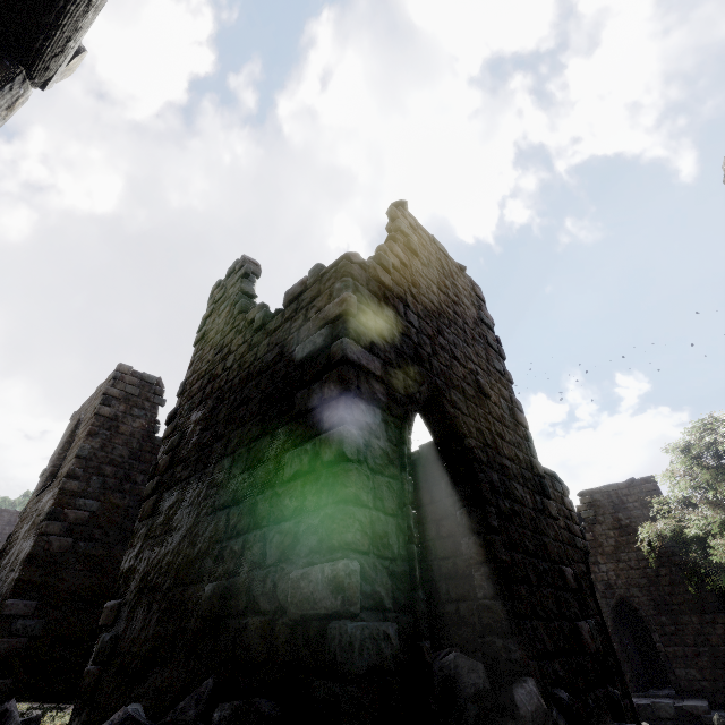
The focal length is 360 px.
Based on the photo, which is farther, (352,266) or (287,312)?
(287,312)

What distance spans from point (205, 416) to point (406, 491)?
460 centimetres

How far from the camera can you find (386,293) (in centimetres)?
616

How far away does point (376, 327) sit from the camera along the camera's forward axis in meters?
5.36

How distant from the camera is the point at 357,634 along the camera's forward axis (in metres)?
2.84

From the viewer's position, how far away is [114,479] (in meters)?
13.2

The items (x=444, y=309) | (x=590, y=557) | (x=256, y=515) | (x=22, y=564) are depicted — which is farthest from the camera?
(x=590, y=557)

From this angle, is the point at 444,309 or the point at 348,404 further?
the point at 444,309

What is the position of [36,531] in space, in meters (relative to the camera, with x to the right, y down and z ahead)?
(-10.25, 5.33, 11.41)

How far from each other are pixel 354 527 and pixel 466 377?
179 inches

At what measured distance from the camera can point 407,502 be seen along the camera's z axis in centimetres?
399

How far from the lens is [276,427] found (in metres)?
4.90

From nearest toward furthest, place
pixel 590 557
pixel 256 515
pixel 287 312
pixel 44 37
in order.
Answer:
pixel 44 37 < pixel 256 515 < pixel 287 312 < pixel 590 557

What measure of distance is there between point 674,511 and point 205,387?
68.7 ft

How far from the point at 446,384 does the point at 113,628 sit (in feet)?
21.8

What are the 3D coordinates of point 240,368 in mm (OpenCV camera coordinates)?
(-2281, 117, 6789)

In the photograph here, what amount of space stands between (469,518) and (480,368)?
369 centimetres

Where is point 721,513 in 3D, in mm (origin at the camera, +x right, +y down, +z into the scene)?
(12904, 5443, 13047)

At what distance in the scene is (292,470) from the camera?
4137 millimetres

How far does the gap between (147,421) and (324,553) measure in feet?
47.3

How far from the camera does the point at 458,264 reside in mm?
10812

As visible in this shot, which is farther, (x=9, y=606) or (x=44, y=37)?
(x=9, y=606)

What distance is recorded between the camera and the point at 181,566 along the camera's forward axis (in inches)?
199
